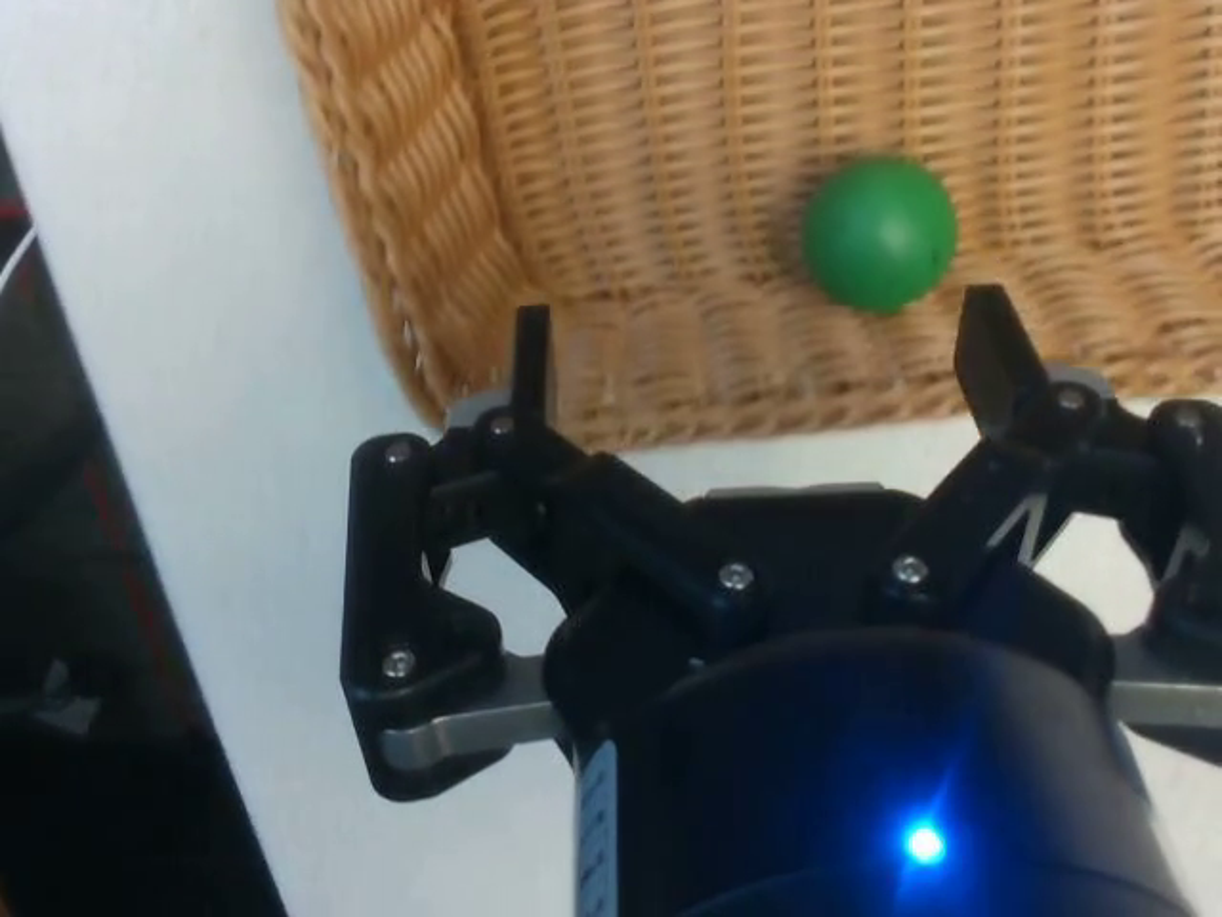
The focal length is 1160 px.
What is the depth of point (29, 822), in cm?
169.9
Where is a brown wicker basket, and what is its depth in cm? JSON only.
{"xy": [400, 172], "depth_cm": 32.3}
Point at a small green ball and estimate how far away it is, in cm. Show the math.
Position in the image: (877, 234)
Opposite edges: (811, 281), (944, 187)
Span in pixels = √((944 − 811)² + (281 − 187)²) = 163 px
Real span ≈ 4.6 cm
Distance = focal length × real span / span in pixels = 1160 × 4.6 / 163 = 32.7 cm
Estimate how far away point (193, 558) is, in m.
0.47
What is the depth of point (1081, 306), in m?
0.34
